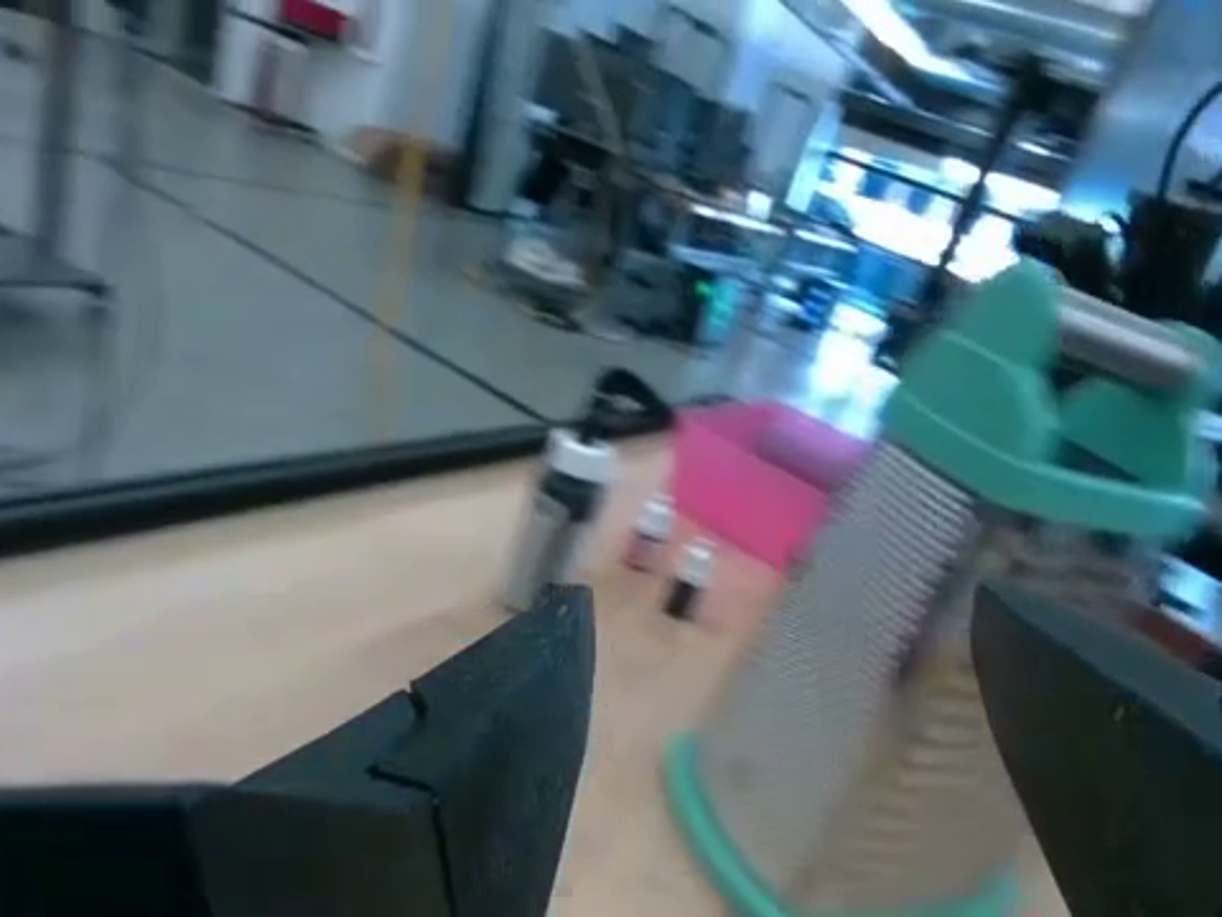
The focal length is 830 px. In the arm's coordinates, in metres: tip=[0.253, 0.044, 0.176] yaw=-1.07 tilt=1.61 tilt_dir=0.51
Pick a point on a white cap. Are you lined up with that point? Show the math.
White cap: at (584, 459)
Where the gripper would land if it went straight down: below the image
Offset right in the image ~ -0.037 m
Offset up in the image ~ 0.282 m
Image right, in the arm's axes = (cos(yaw), sin(yaw)) = (cos(-1.07), sin(-1.07)) = (0.480, -0.877)
Image up, in the arm's axes = (-sin(yaw), cos(yaw)) = (0.877, 0.480)
Move = offset right * image right + offset up * image up = -0.037 * (0.480, -0.877) + 0.282 * (0.877, 0.480) = (0.230, 0.168) m
Goal = tip + move = (0.253, 0.044) + (0.230, 0.168) = (0.483, 0.212) m
Length of the move = sqrt(0.230**2 + 0.168**2) = 0.285 m
Lined up (within 0.02 m)? 0.285 >= 0.02, so no
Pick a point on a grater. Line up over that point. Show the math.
Grater: at (1027, 487)
Where the gripper would land if it went straight down: below the image
Offset right in the image ~ 0.094 m
Offset up in the image ~ 0.139 m
Image right, in the arm's axes = (cos(yaw), sin(yaw)) = (cos(-1.07), sin(-1.07)) = (0.480, -0.877)
Image up, in the arm's axes = (-sin(yaw), cos(yaw)) = (0.877, 0.480)
Move = offset right * image right + offset up * image up = 0.094 * (0.480, -0.877) + 0.139 * (0.877, 0.480) = (0.167, -0.016) m
Goal = tip + move = (0.253, 0.044) + (0.167, -0.016) = (0.420, 0.028) m
Length of the move = sqrt(0.167**2 + (-0.016)**2) = 0.168 m
Already lined up (within 0.02 m)? 0.168 >= 0.02, so no
